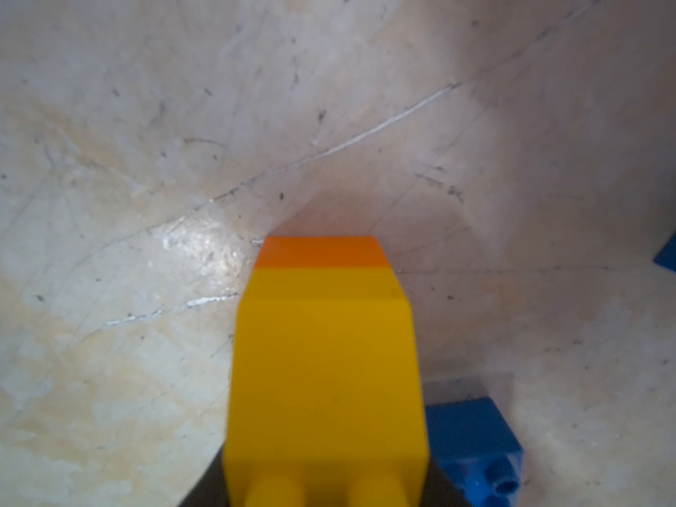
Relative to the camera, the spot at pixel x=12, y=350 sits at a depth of 85 millimeters.
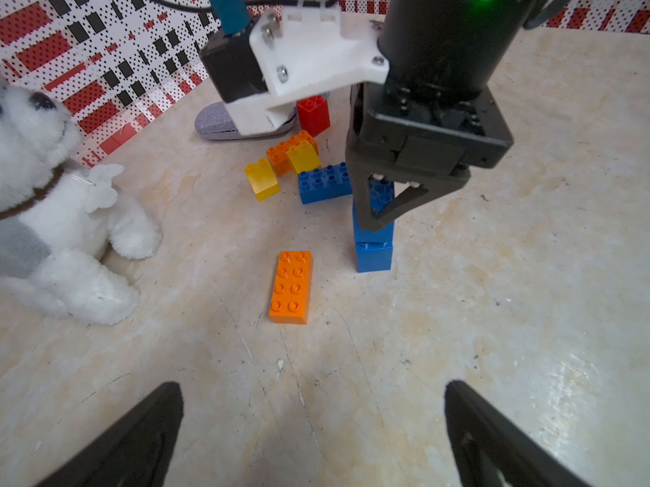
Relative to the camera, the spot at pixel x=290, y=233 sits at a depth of 309 millimeters.
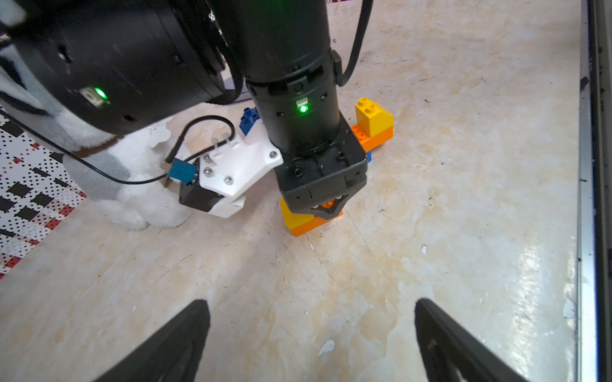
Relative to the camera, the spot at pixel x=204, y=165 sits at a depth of 170 millimeters.
